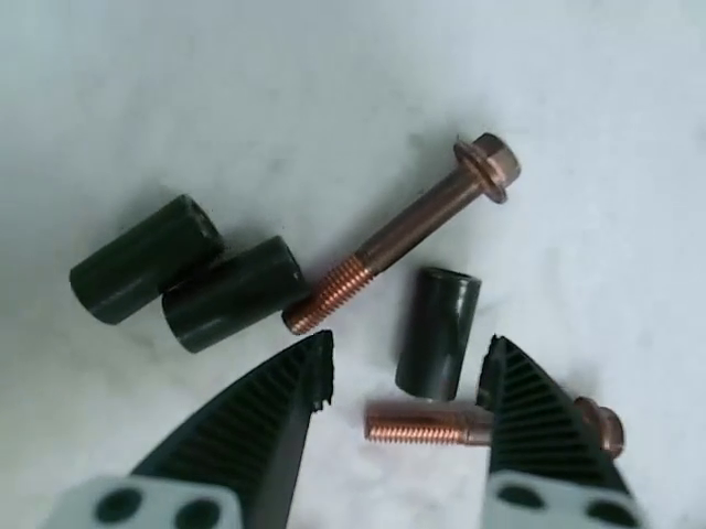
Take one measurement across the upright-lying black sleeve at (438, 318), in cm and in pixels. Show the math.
Real size ≈ 3.4 cm
Edge pixels: (421, 397), (450, 270)
Size in pixels = sqrt((450 - 421)^2 + (397 - 270)^2) = 130 px
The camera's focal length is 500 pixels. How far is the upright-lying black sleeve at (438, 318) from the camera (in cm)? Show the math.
Distance = focal length * real size / size in pixels = 500 * 3.4 / 130 = 13.1 cm
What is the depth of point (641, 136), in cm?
14.1
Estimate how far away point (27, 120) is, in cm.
12.0
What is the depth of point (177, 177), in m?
0.126
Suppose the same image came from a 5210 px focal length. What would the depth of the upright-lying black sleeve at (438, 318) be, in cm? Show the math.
Distance = focal length * real size / size in pixels = 5210 * 3.4 / 130 = 136.3 cm
